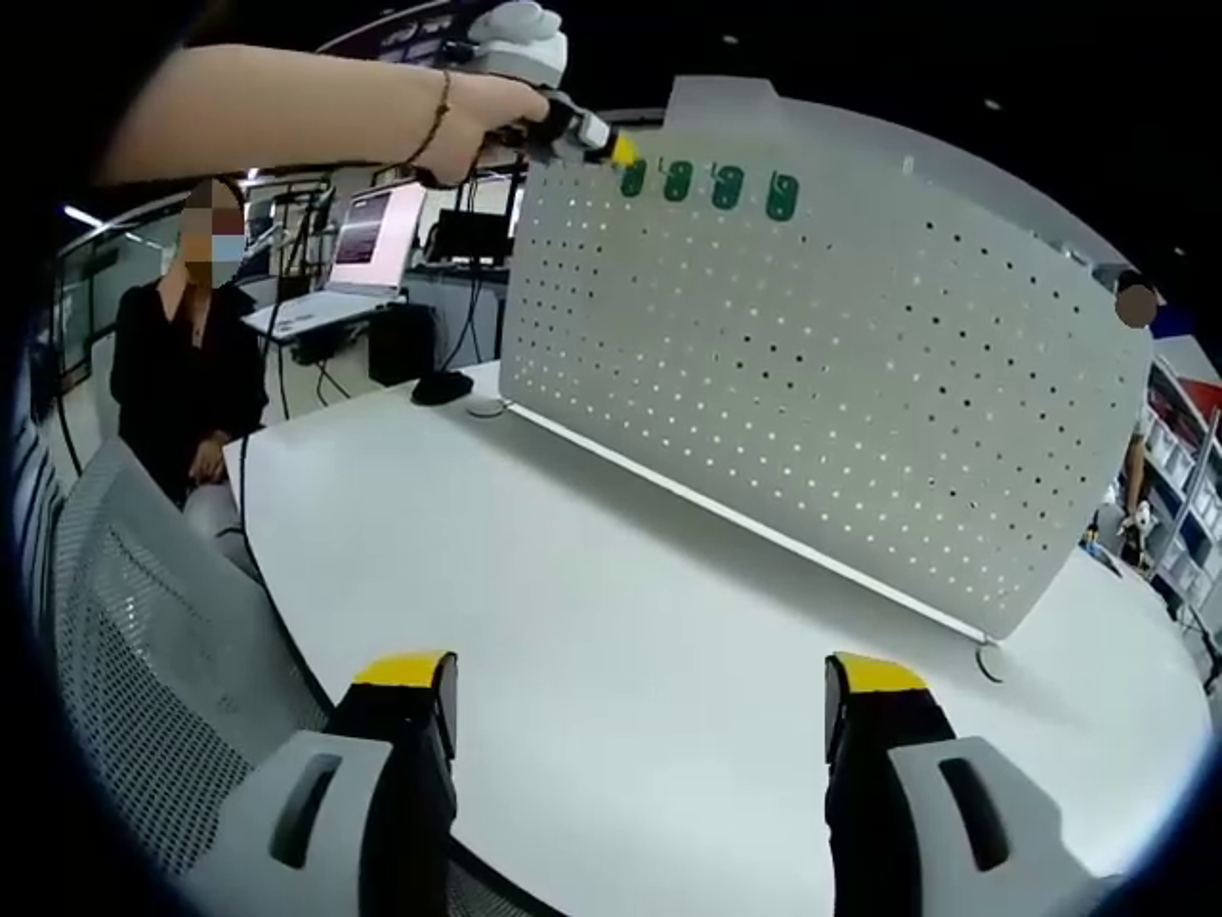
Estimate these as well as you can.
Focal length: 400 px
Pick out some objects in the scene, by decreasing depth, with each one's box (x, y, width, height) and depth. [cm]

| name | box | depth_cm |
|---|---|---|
| black monitor | [428, 210, 82, 52] | 238.4 |
| laptop | [244, 181, 182, 161] | 57.9 |
| green oval tag | [621, 159, 26, 40] | 33.3 |
| green oval tag | [663, 160, 30, 43] | 31.7 |
| white perforated board | [502, 132, 647, 504] | 29.2 |
| green oval tag | [712, 164, 33, 46] | 29.0 |
| green oval tag | [766, 172, 34, 50] | 27.2 |

